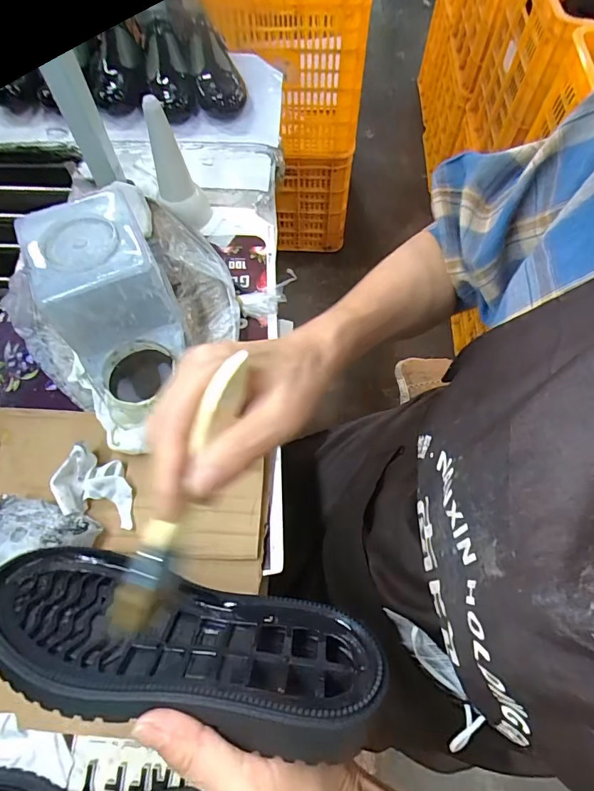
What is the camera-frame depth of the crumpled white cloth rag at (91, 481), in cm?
35.7
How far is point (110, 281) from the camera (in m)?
0.341
